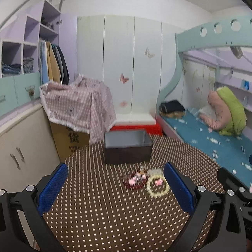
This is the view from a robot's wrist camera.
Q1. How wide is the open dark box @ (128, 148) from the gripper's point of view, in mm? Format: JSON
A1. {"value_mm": 140}

